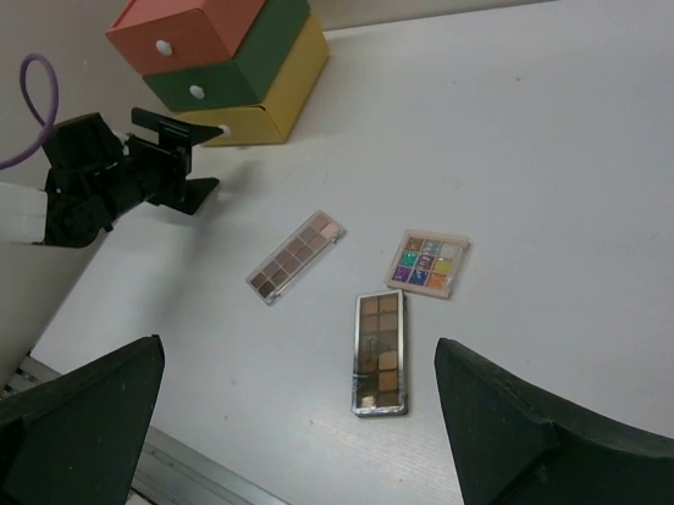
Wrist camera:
nearest to cam (the yellow bottom drawer seen at 268,122|the pinkish eyeshadow palette seen at 430,259) = the pinkish eyeshadow palette
nearest to cam (the brown palette seen at 379,359|the green drawer seen at 237,82) = the brown palette
the brown palette seen at 379,359 aperture needed = 5.0 centimeters
Euclidean distance the brown palette seen at 379,359 to the pinkish eyeshadow palette seen at 430,259 = 12.0 centimeters
